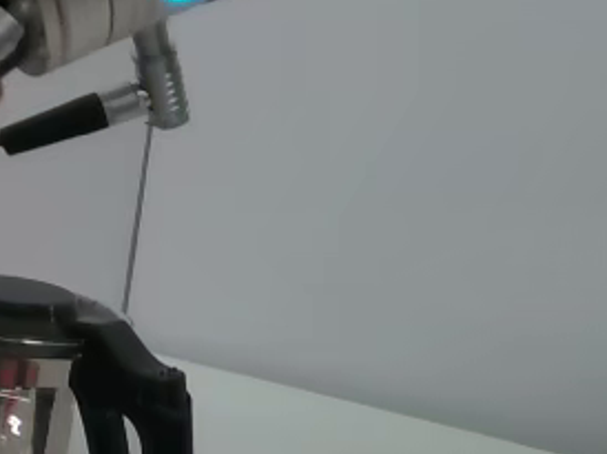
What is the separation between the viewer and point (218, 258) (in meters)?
0.94

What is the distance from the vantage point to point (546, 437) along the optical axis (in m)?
0.90

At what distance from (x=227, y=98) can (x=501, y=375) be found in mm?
262

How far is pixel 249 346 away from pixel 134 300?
0.292ft

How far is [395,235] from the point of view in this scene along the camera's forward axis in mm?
904

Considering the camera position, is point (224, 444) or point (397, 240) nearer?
point (224, 444)

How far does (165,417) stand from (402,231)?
438 millimetres

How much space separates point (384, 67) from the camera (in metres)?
0.89

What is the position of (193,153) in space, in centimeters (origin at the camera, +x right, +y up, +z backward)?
(-7.5, 4.9, -93.1)

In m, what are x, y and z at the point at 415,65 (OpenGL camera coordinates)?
(0.073, 0.104, -0.885)

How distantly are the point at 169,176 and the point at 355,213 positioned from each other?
0.13 m

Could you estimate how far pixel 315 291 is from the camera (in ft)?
3.03

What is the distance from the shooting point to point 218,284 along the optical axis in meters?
0.94

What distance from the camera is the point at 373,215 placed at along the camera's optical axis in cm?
90.5

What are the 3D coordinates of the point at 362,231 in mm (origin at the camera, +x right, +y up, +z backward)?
(39, -3, -909)

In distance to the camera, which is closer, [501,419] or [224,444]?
[224,444]

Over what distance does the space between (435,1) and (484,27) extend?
3.6 cm

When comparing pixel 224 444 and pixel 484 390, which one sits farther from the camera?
pixel 484 390

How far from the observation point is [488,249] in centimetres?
88.9

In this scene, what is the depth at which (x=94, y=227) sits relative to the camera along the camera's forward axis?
0.94 m

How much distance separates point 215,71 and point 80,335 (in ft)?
1.45
